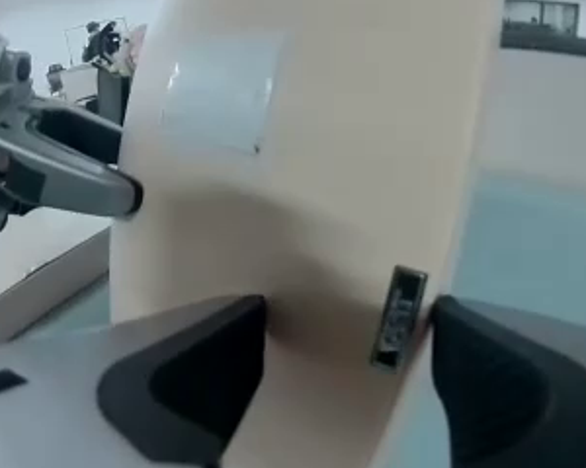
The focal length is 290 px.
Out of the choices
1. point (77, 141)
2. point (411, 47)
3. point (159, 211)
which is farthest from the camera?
point (77, 141)

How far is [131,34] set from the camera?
437mm

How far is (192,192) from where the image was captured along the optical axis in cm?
13.0

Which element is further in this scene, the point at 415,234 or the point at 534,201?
the point at 534,201

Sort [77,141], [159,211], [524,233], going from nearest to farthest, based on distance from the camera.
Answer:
[159,211], [77,141], [524,233]

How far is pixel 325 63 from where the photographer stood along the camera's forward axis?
88 millimetres

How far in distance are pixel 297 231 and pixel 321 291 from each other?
2.2 cm

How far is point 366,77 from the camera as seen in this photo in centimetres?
8.2

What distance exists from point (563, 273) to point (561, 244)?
0.060 meters

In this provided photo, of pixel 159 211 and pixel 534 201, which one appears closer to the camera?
pixel 159 211

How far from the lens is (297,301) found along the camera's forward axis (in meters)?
0.108

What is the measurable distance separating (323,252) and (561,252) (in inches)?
16.19

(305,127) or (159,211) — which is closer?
(305,127)

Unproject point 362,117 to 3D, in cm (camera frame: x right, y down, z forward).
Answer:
(2.1, -3.6, 8.5)

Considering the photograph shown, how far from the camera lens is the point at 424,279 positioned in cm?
8.1

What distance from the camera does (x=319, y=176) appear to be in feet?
0.316

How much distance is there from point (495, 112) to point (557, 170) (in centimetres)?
17.3

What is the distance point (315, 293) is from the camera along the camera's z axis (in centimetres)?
10.4

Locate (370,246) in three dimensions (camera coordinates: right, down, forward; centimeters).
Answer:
(2.3, 0.4, 8.9)

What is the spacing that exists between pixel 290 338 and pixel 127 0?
312.09 inches

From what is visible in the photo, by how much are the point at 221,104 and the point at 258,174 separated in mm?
36

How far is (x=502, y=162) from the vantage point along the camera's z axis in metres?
0.470

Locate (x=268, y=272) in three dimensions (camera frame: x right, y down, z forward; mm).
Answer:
(-9, 14, 113)
